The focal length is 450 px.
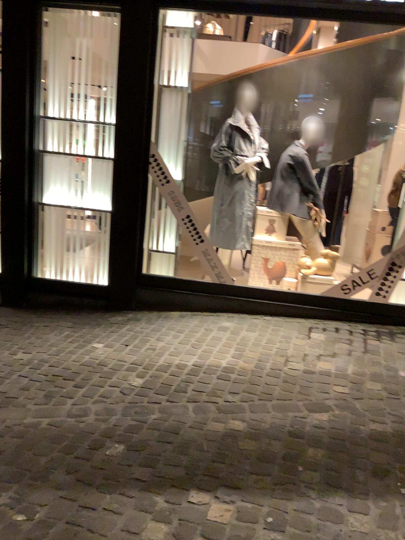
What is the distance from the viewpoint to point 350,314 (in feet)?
13.0

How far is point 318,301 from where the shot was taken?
13.2ft

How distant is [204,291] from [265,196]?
1.14m

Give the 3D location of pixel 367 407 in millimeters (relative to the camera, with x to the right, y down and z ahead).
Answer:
(938, 812, 2549)

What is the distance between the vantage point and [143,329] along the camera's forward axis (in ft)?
11.9

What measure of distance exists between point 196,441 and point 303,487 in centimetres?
57

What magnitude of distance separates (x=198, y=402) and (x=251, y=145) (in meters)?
2.61

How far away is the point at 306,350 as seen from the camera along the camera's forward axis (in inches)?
131

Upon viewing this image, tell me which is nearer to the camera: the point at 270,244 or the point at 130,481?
the point at 130,481

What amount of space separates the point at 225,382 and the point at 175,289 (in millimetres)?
1463

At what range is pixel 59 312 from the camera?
4051mm

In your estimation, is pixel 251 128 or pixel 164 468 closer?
pixel 164 468

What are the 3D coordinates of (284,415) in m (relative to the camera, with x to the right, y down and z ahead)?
(0.45, 0.83, 2.46)

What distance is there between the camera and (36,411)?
249 centimetres

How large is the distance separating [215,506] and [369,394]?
4.38 ft

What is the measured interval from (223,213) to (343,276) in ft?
4.09

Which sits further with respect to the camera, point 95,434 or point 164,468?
point 95,434

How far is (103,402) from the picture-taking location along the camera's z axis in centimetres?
259

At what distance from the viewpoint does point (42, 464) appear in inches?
79.8

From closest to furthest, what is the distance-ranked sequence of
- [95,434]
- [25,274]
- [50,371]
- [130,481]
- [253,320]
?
[130,481]
[95,434]
[50,371]
[253,320]
[25,274]

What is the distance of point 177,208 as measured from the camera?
3.98m

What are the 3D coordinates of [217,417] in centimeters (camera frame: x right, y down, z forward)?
(8, 83, 243)

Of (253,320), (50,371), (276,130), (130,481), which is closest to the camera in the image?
(130,481)
